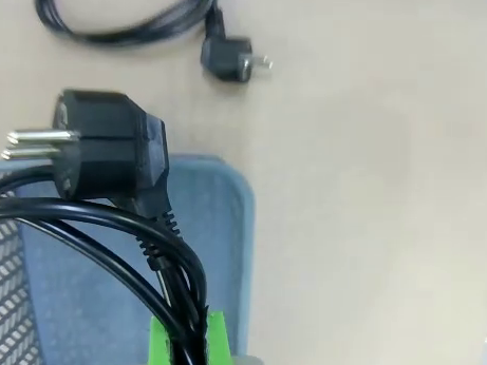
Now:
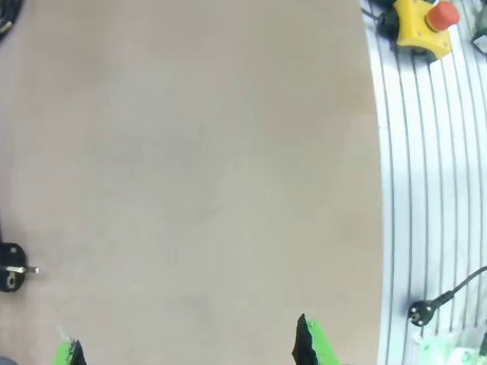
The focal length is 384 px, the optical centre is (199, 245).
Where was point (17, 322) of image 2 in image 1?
[234, 118]
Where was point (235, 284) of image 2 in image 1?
[431, 106]
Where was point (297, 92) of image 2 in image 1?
out of view
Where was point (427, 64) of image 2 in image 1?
out of view
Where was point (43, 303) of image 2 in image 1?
[264, 100]
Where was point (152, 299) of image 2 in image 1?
[366, 106]
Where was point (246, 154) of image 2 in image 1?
[440, 3]
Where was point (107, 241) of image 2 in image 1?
[330, 49]
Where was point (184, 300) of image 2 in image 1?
[391, 112]
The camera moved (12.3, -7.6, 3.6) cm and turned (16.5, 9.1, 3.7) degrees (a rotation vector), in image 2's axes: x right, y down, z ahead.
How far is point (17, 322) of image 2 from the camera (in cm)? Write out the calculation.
In image 1: (234, 118)
Lens distortion: too large to triangulate
Estimated depth ≈ 28.6 cm
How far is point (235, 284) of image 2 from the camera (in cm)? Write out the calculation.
In image 1: (431, 106)
Lens distortion: too large to triangulate
Estimated depth ≈ 30.0 cm
